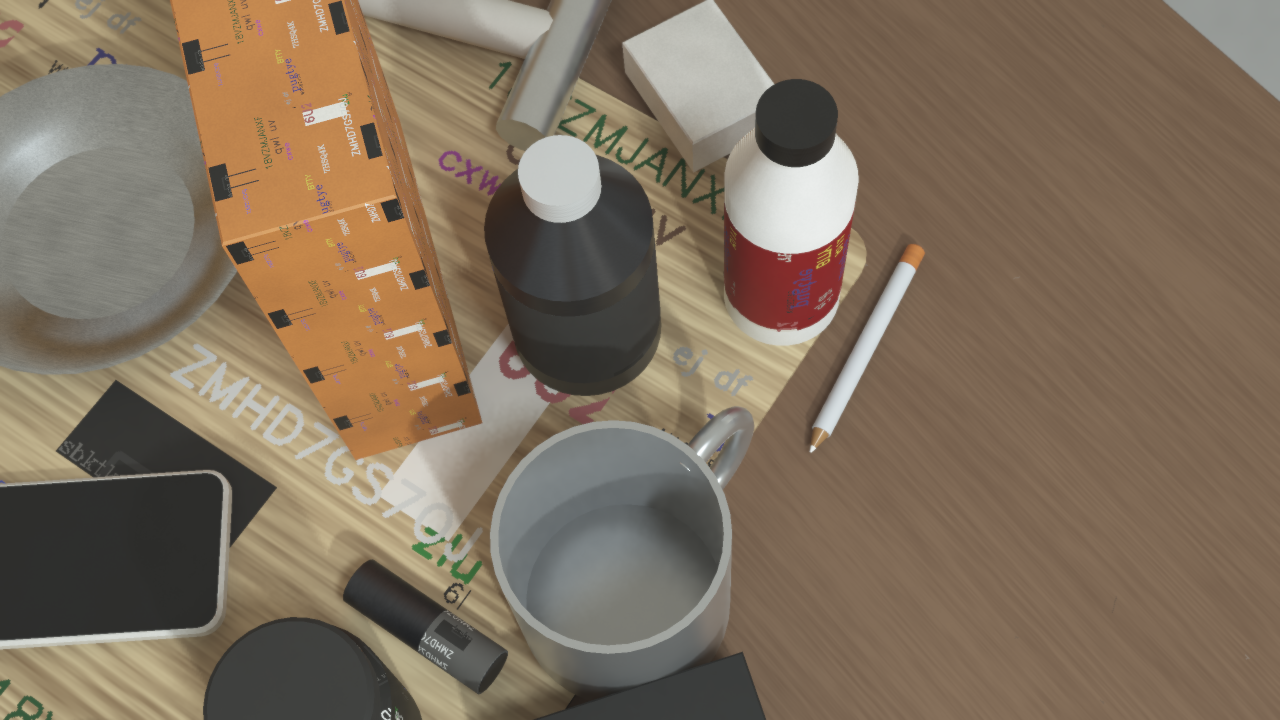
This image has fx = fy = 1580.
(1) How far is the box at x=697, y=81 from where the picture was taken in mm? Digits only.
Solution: 729
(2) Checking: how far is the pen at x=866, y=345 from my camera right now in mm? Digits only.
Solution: 695
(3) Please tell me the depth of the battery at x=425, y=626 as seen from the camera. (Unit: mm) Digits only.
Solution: 639
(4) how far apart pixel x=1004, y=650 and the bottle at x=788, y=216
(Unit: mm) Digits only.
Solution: 203
